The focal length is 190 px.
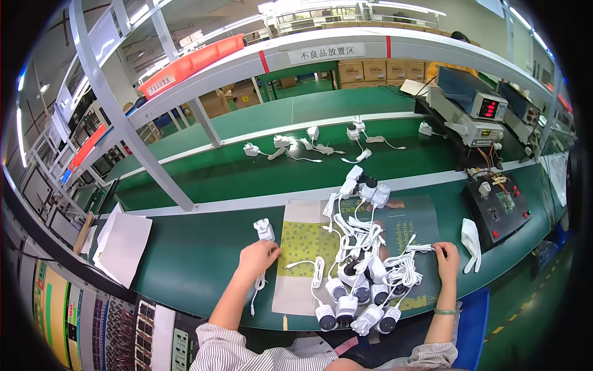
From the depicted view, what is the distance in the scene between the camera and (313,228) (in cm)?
56.2

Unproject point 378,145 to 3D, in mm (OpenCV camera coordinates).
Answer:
(369, -170, 740)

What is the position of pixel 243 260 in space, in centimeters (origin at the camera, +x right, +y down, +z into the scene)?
(-12.0, 18.4, 43.3)

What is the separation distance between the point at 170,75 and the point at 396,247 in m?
0.78

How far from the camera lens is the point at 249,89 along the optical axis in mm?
2719

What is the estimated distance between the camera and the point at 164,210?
77.6 cm

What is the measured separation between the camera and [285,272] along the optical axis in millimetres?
490

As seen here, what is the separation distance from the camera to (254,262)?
1.383 feet

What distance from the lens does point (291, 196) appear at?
0.64 metres

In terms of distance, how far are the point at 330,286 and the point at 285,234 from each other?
21.3 centimetres

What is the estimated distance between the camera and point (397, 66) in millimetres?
1919

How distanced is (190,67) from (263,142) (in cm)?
53.8

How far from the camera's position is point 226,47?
481 mm

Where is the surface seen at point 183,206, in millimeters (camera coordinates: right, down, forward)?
(-470, 89, 720)

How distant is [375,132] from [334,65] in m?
2.04

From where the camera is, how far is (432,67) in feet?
2.97
